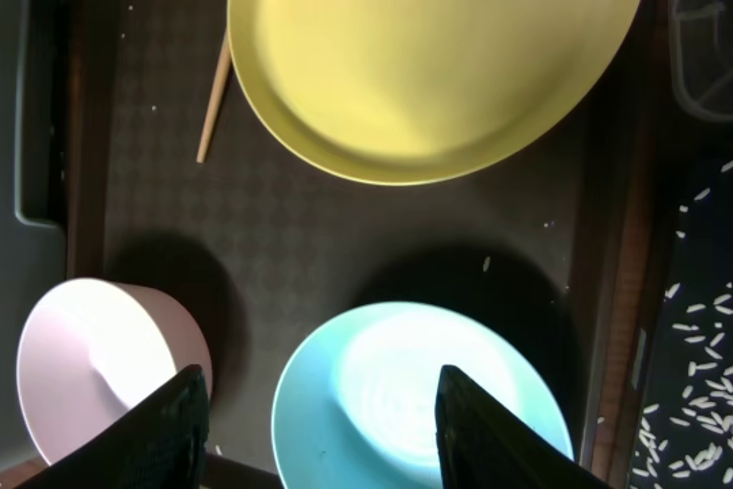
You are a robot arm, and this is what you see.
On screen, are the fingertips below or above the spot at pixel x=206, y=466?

Above.

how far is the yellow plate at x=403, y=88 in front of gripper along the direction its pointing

Around 6 in.

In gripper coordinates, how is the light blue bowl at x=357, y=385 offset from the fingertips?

1 in to the right, 4 in down, 4 in forward.

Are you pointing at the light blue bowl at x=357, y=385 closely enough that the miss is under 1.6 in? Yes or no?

No.

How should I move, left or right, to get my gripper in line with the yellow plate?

Right.

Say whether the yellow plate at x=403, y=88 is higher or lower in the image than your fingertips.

Higher.

